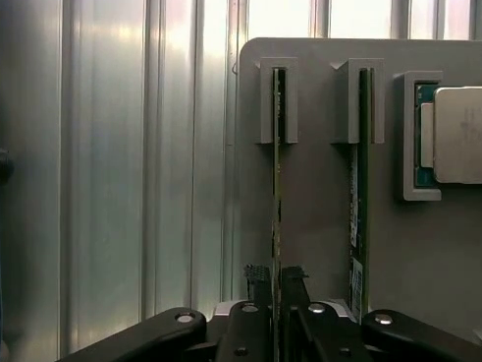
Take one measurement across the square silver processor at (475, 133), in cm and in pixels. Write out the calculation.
True size ≈ 4.3 cm
Edges: (475, 87), (475, 183)
Size in the image = 183 - 87 = 96 px
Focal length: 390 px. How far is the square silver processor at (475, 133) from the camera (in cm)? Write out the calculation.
Distance = focal length * true size / size in the image = 390 * 4.3 / 96 = 17.5 cm
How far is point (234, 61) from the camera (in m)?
0.188
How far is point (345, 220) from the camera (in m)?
0.183
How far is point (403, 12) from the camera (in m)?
0.192
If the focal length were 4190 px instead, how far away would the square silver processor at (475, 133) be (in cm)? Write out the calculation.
Distance = focal length * true size / size in the image = 4190 * 4.3 / 96 = 187.7 cm
